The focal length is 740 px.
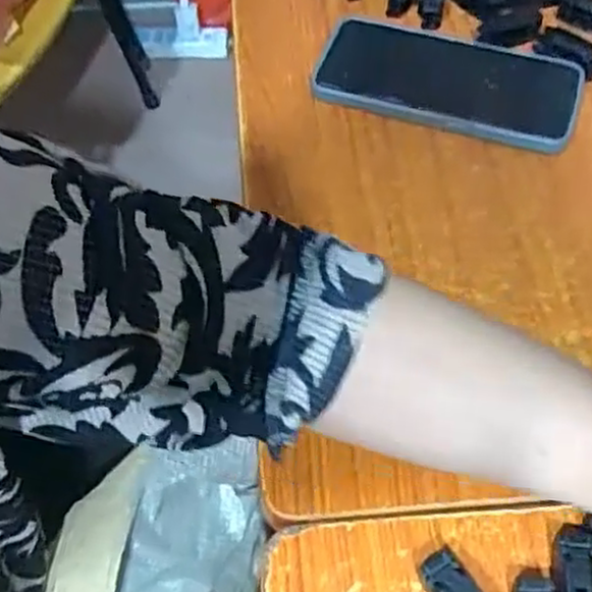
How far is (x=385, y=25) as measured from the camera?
518mm

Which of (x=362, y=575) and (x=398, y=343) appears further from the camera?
(x=362, y=575)

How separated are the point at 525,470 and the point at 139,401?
0.152 m

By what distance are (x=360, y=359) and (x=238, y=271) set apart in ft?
0.181

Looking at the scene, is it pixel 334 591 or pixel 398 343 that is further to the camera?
pixel 334 591

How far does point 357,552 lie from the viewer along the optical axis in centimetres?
32.1

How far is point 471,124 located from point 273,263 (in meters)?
0.237

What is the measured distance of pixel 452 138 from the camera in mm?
463

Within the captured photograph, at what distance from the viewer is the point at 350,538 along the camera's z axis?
325mm

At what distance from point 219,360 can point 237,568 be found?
0.415m

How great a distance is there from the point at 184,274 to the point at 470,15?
37.4 centimetres

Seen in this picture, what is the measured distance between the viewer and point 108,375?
0.847ft

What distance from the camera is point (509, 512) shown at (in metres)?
0.331

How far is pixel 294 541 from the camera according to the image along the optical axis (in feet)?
1.063

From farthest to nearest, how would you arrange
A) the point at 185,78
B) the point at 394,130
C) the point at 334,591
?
the point at 185,78 > the point at 394,130 > the point at 334,591

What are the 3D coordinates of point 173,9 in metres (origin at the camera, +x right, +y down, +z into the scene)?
(-0.220, -0.513, 1.409)

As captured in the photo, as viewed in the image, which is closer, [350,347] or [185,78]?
[350,347]

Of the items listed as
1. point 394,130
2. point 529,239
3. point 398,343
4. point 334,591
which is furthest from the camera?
point 394,130

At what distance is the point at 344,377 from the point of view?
0.908 ft

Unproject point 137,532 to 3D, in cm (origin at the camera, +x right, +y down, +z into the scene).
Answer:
(-9.4, 14.0, 43.0)

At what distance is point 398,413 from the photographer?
0.282 metres

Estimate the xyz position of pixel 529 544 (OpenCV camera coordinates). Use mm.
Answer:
(105, 112, 322)

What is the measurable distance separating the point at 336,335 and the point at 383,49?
302 millimetres
